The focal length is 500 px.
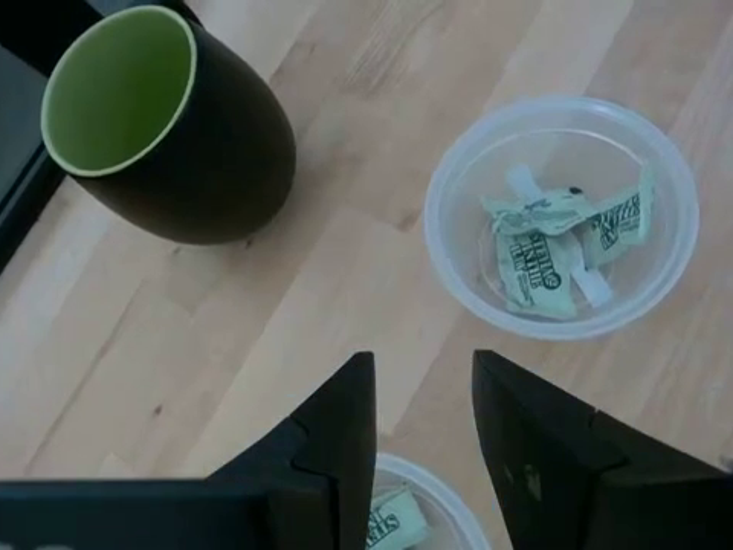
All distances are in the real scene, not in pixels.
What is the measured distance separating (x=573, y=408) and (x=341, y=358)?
19.5 cm

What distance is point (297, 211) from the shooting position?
0.297m

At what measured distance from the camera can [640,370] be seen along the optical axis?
8.68 inches

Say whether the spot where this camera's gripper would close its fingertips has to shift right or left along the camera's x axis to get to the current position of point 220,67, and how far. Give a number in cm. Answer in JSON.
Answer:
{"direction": "left", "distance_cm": 7.6}

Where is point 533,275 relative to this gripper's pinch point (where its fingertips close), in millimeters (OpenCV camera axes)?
(70, -20, 132)

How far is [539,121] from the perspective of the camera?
22.0cm

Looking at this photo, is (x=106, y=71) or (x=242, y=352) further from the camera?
(x=242, y=352)

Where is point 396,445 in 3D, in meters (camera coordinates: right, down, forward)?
(0.015, 0.084, 0.243)

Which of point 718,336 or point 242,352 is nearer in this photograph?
point 718,336

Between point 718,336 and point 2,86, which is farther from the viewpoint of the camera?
point 2,86

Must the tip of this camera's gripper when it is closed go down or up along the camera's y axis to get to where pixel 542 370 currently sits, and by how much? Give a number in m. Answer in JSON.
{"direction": "down", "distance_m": 0.025}

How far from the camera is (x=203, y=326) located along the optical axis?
0.294 m

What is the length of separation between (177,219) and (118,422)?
0.138 meters

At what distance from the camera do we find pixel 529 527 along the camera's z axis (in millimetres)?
76

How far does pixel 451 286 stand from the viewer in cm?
20.4

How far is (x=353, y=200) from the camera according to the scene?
28.8cm

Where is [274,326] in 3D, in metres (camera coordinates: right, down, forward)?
(-0.052, 0.029, 0.281)

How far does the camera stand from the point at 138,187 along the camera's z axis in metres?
0.216

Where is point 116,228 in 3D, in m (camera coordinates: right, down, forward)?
(-0.169, -0.031, 0.336)

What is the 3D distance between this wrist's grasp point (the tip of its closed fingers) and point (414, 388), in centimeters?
14.4

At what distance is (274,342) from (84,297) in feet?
0.476

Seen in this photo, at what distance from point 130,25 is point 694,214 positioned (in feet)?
0.841

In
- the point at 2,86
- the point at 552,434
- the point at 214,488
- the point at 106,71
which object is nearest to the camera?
the point at 214,488

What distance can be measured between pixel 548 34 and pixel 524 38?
0.045ft

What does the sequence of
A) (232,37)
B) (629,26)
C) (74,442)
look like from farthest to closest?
1. (232,37)
2. (74,442)
3. (629,26)

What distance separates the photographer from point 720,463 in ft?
0.663

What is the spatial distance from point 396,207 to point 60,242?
24.2cm
